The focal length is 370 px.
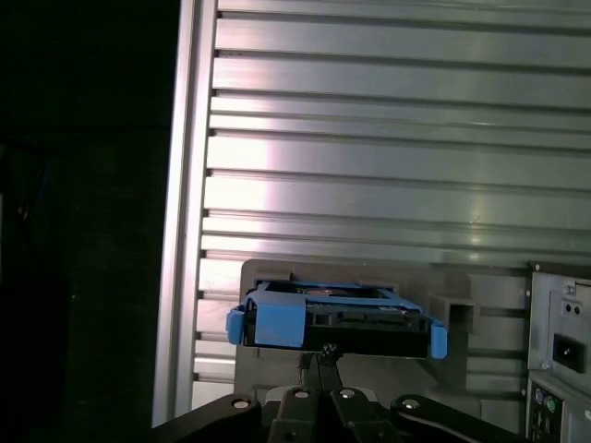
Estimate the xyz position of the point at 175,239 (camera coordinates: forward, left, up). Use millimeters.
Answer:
(354, 116, -13)

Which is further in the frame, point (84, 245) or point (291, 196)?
point (84, 245)

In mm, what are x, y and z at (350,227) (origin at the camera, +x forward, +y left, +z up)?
(353, -53, -2)

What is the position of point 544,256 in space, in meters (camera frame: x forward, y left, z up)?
(0.349, -0.240, -0.029)

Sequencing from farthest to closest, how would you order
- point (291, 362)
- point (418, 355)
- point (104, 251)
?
point (104, 251) → point (291, 362) → point (418, 355)

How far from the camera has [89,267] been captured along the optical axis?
1162mm

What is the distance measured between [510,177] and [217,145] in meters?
0.287

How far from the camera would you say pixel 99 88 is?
1187 millimetres

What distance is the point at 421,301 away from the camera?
342 millimetres

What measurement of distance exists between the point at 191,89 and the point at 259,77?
0.224ft

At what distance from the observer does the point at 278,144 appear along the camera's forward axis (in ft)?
1.167

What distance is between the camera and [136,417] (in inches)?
45.39

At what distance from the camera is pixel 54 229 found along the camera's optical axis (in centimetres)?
116.7

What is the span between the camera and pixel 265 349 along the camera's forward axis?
0.334 meters

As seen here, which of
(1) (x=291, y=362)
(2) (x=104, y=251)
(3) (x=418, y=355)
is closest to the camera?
(3) (x=418, y=355)

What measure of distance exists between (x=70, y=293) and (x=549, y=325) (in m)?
1.272

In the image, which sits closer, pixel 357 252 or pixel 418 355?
pixel 418 355

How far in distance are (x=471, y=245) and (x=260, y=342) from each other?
0.817 feet

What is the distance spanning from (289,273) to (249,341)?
0.146m

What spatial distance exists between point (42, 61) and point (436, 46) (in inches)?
52.81

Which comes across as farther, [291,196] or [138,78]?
[138,78]

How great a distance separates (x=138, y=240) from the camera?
116.4 cm

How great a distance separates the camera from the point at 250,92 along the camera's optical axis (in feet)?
1.174
